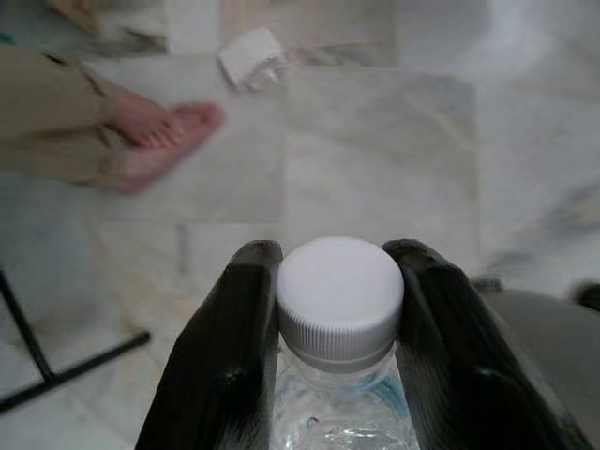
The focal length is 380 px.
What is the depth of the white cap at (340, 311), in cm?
8.4
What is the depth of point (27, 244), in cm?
86.4
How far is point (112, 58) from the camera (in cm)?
82.9
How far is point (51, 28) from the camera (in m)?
0.87
